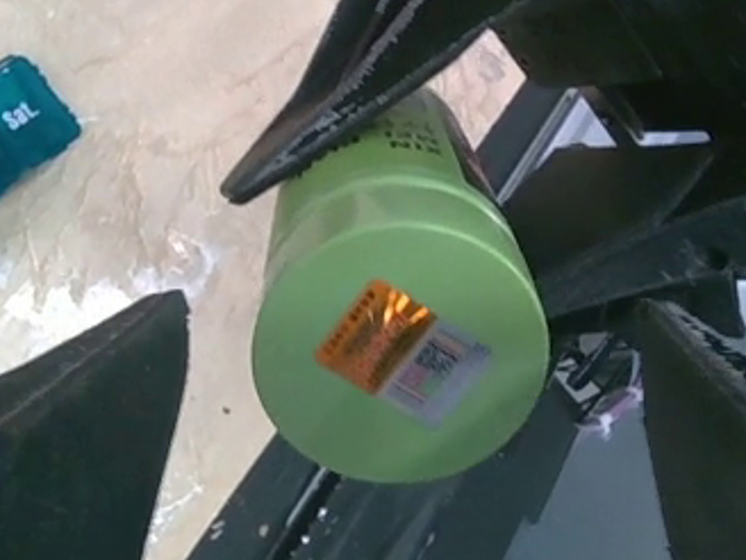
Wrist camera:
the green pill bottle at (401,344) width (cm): 4.7
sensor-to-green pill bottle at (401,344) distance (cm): 14.6
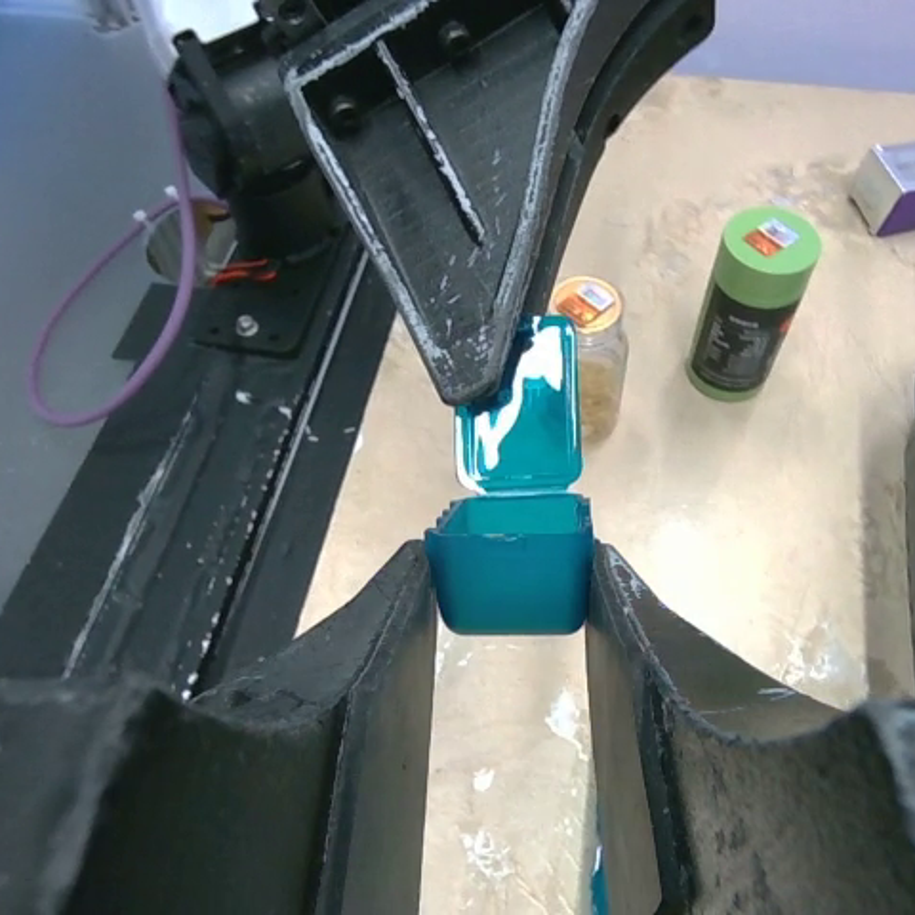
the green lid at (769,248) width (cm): 4.6
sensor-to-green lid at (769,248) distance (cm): 37.3
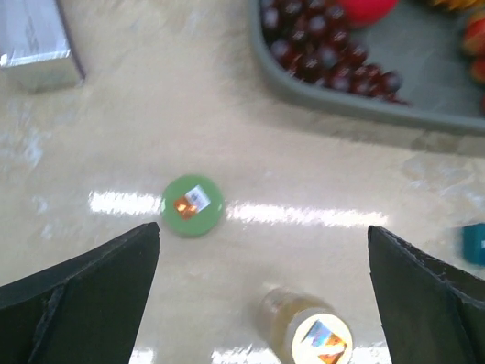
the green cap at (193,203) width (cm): 4.8
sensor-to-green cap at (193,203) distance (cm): 28.8
